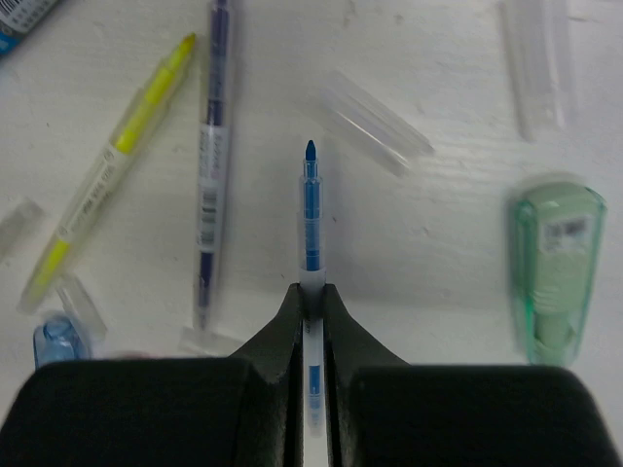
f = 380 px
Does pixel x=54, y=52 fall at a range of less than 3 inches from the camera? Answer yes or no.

no

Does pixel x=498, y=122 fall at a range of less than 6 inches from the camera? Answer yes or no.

yes

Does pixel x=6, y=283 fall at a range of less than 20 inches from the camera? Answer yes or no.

yes

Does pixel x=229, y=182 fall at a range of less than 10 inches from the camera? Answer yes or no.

yes

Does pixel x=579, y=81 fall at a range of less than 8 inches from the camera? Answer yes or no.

yes

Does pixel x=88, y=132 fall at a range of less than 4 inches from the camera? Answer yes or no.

no

